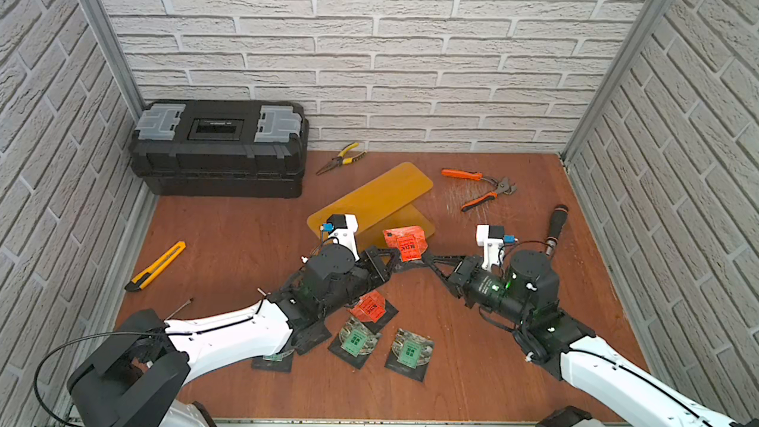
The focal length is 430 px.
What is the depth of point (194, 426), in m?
0.600
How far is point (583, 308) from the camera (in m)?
0.957
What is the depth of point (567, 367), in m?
0.579
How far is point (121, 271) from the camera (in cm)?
104.3
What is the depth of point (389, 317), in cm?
92.6
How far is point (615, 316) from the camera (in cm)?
93.3
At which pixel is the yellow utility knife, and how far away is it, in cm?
(156, 265), 98.6 cm
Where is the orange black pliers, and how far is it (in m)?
(503, 187), 1.145 m
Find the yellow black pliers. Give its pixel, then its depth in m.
(330, 165), 1.198 m
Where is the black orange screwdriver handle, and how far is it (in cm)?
(559, 214), 108.1 cm
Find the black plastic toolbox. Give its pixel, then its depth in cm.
(257, 149), 100.3 cm
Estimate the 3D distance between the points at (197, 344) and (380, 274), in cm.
31.9
